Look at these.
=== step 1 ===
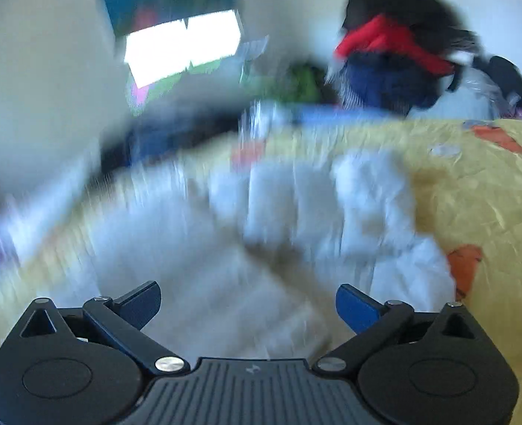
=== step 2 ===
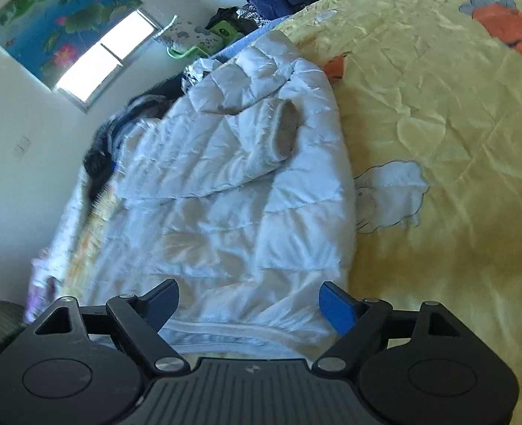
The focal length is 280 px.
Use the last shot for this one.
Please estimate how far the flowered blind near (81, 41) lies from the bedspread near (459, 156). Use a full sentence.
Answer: Taking depth into account, the flowered blind near (81, 41) and the bedspread near (459, 156) are 265.8 cm apart.
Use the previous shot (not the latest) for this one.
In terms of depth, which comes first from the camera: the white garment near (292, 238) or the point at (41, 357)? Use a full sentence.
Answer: Comparing how far the white garment near (292, 238) and the point at (41, 357) are from the camera, the nearer is the point at (41, 357).
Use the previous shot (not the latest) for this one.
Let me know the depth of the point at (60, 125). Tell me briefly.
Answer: The depth of the point at (60, 125) is 160.8 cm.
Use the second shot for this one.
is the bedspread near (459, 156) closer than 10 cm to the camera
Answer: No
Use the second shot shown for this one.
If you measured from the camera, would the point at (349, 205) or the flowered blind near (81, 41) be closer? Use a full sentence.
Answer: Between the point at (349, 205) and the flowered blind near (81, 41), the one that comes first in depth is the point at (349, 205).
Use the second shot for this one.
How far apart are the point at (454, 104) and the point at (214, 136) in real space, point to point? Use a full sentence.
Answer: The point at (454, 104) and the point at (214, 136) are 28.3 cm apart.
